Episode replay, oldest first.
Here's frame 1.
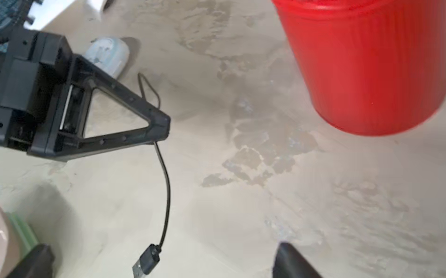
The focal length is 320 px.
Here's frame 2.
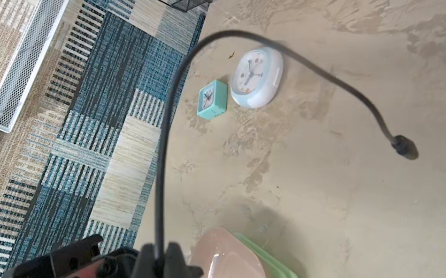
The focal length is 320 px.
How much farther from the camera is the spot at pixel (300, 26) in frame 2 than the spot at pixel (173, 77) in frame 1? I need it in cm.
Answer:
12.3 centimeters.
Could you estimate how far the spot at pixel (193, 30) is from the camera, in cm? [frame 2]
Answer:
Around 89.5 centimeters.
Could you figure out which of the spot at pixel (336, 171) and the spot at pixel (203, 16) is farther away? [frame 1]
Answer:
The spot at pixel (203, 16).
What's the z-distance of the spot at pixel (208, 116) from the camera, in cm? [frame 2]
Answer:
Around 67.6 centimeters.
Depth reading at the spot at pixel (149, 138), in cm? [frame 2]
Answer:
Around 84.2 centimeters.
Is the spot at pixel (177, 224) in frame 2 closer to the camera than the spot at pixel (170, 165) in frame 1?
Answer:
No.
